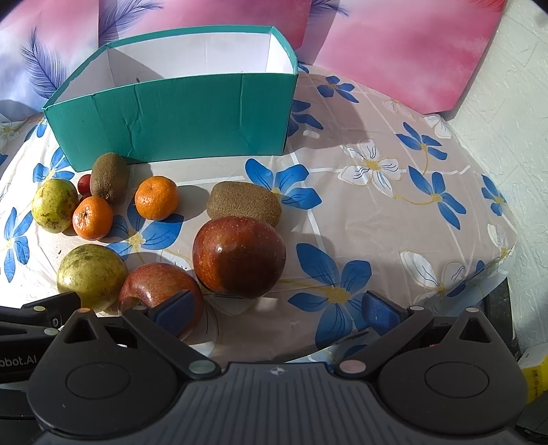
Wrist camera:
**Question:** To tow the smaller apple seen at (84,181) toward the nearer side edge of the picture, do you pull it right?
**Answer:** no

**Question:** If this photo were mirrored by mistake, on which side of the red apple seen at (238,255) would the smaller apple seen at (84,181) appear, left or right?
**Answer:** right

